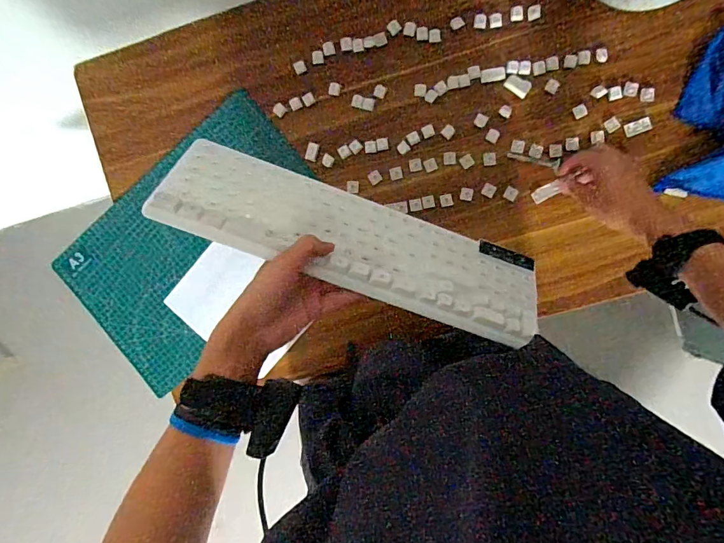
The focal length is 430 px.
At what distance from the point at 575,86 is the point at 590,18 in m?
0.09

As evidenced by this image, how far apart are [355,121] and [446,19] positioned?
204mm

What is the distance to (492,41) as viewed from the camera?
25.93 inches

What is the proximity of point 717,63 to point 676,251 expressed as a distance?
37.2 cm

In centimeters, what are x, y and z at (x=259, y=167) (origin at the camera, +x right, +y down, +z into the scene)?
(-12.3, -12.4, 50.9)

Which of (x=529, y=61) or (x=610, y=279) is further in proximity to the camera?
(x=529, y=61)

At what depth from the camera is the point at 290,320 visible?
1.404ft

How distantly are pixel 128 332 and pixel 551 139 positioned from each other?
2.467 ft

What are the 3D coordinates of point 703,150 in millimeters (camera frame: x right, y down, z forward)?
(511, -182, 639)

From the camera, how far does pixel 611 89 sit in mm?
638

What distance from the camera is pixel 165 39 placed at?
659mm

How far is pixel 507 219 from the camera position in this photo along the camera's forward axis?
2.164 ft

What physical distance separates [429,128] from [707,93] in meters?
0.41

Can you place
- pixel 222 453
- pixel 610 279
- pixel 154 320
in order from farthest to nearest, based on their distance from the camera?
pixel 154 320
pixel 610 279
pixel 222 453

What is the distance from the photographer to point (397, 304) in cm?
43.5

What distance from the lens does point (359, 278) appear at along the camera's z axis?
438mm

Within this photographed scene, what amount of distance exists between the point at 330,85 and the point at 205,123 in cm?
20.9

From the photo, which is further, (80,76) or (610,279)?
(80,76)

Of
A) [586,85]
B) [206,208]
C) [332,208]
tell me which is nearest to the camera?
[206,208]

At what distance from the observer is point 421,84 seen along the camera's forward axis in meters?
0.66

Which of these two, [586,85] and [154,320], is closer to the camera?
[586,85]

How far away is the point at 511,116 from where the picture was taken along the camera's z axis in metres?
0.65

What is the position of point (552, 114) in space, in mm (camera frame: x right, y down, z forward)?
(290, -239, 648)
